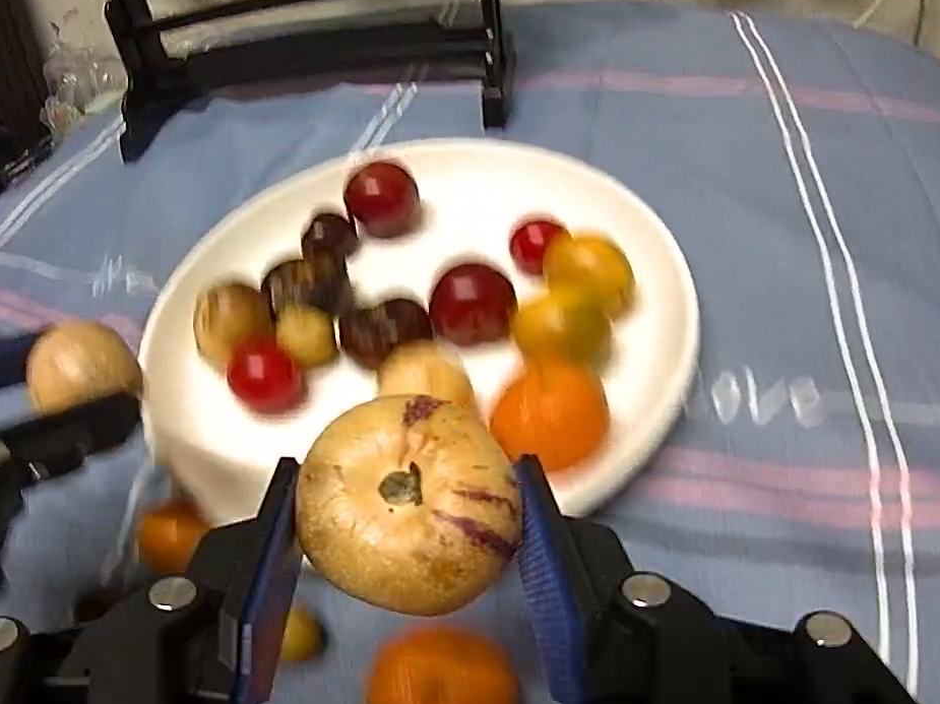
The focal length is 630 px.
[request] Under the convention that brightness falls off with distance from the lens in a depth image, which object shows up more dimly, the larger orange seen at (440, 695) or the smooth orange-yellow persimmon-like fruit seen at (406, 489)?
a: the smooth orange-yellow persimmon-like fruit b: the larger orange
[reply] b
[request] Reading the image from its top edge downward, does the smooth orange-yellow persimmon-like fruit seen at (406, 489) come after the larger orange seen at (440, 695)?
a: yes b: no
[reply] b
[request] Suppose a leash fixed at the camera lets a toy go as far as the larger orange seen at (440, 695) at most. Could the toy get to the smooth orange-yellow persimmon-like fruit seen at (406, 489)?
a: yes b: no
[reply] a
